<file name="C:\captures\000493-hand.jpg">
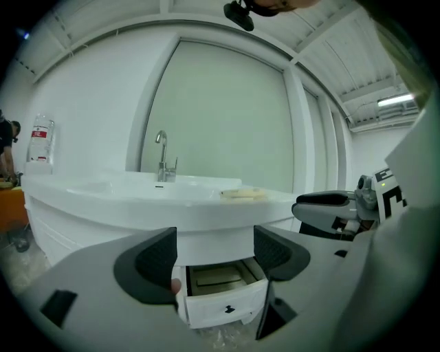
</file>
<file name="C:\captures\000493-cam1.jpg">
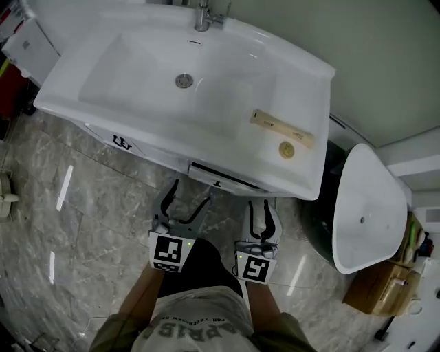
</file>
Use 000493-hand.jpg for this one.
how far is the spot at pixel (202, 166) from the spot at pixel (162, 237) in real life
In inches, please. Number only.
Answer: 29.0
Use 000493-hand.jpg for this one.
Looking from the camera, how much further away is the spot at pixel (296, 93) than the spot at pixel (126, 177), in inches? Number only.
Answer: 17.7
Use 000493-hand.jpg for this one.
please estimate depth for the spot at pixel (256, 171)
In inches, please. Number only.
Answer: 35.9
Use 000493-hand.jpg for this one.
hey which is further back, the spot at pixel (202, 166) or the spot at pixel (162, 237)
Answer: spot at pixel (202, 166)
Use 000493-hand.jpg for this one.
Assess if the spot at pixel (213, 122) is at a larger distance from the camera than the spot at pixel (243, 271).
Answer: yes
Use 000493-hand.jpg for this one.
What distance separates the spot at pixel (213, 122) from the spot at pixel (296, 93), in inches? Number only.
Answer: 47.9
